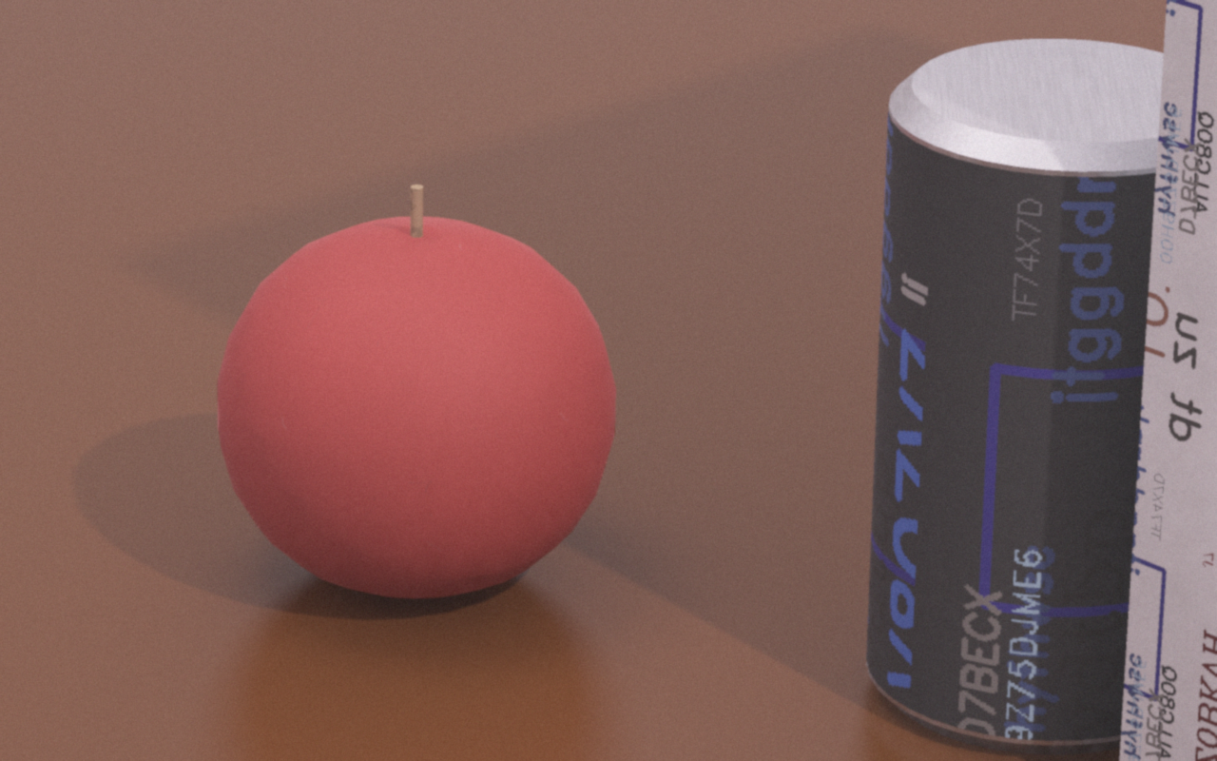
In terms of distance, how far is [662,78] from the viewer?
4.218 ft

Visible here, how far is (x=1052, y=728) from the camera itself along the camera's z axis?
924 mm

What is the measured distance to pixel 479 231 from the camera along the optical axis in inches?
38.58

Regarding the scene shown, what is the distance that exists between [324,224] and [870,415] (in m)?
0.17

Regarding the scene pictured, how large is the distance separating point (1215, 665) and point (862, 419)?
207 millimetres

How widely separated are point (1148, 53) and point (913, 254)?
64 millimetres

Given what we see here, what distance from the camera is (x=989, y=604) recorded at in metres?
0.92

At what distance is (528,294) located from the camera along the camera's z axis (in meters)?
0.96

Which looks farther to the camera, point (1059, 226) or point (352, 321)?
point (352, 321)

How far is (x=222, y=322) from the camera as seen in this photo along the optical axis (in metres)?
1.12

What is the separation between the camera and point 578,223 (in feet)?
3.89

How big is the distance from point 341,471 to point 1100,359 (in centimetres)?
15.2

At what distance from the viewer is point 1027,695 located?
922mm

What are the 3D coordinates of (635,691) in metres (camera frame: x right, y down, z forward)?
(0.005, 0.060, 0.953)

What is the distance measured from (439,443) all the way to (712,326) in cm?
18.9

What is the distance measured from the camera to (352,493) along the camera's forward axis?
952mm

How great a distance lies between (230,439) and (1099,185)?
19.0 centimetres

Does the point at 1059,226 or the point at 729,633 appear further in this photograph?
the point at 729,633

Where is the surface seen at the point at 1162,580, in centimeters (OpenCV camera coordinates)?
(9.9, 3.6, 88.6)

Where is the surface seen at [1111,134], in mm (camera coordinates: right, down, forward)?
(90, -44, 888)

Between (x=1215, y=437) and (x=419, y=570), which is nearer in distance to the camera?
(x=1215, y=437)
